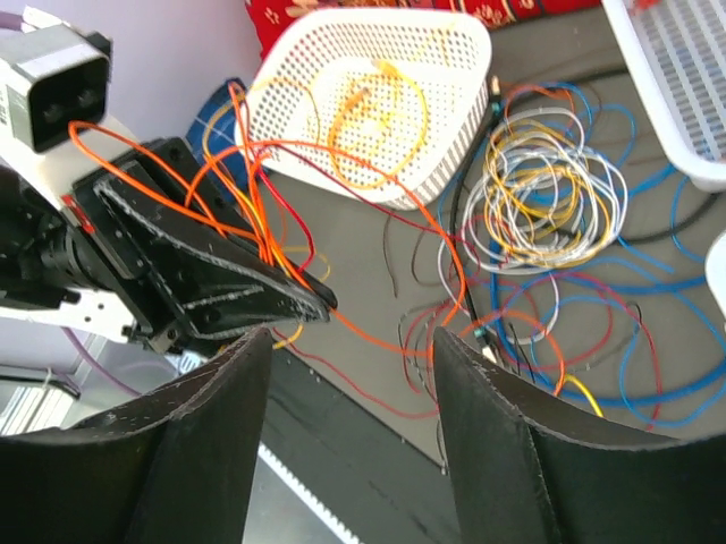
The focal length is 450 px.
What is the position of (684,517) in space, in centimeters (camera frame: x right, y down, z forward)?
(3.0, 2.2, 4.1)

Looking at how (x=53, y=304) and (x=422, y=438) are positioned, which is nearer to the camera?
(x=53, y=304)

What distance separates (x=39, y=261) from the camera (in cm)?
26.5

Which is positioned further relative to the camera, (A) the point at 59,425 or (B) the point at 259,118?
(A) the point at 59,425

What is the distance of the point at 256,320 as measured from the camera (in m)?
0.239

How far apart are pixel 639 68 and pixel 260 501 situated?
59.5cm

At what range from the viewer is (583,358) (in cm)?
41.5

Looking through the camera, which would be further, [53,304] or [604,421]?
[53,304]

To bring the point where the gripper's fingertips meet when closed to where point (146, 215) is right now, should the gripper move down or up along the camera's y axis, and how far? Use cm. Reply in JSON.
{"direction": "up", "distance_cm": 4.8}

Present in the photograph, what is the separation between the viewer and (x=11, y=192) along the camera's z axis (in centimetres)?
23.4

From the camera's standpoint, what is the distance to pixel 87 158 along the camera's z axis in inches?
8.14

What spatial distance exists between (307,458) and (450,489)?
0.580 ft

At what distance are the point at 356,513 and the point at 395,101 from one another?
52.1 cm

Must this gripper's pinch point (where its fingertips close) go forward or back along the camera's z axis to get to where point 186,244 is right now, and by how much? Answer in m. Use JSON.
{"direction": "forward", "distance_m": 0.061}

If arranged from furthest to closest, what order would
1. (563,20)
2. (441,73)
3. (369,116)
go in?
(369,116) > (441,73) > (563,20)

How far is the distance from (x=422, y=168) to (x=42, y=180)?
0.346m

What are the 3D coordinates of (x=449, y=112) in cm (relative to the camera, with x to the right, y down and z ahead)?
(11.0, -20.6, 56.0)

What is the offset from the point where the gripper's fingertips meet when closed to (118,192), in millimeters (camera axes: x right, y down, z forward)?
(-106, -58, 49)

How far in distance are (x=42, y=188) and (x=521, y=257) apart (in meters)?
0.407

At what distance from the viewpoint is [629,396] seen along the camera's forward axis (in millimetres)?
388

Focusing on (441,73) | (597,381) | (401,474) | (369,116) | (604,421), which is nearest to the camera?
(604,421)

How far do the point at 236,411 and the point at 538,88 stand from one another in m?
0.530

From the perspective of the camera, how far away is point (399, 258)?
548 mm

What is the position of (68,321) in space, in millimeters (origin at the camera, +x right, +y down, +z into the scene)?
(-327, 51, 490)

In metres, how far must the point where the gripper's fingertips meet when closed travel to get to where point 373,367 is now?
0.385

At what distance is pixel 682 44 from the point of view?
438 mm

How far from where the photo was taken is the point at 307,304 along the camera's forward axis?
0.726 feet
